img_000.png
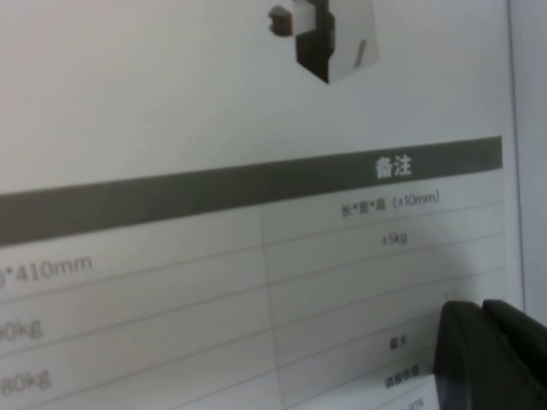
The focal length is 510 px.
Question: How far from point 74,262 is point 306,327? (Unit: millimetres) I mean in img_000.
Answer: 44 mm

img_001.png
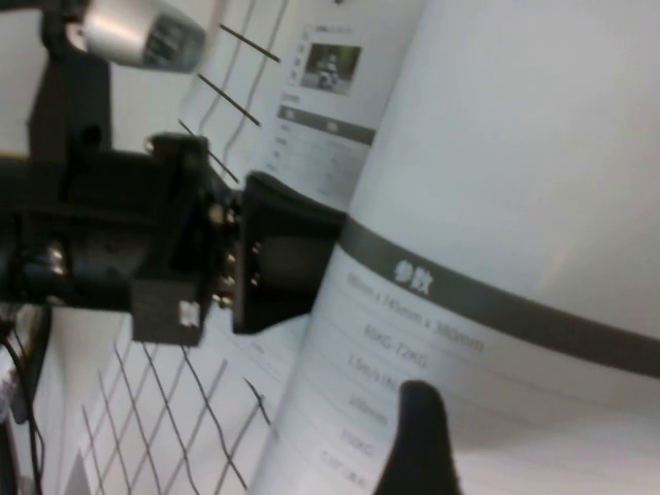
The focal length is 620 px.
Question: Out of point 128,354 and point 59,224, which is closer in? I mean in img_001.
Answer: point 59,224

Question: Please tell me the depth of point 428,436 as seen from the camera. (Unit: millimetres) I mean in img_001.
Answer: 93 mm

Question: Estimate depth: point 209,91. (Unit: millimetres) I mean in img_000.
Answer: 112 mm

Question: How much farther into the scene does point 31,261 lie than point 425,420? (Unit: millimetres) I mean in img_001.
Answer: 116 mm

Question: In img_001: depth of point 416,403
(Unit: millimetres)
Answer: 104 mm

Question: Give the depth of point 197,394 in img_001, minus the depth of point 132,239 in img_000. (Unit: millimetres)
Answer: 326 mm

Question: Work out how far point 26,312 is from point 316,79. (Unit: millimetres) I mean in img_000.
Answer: 83 mm

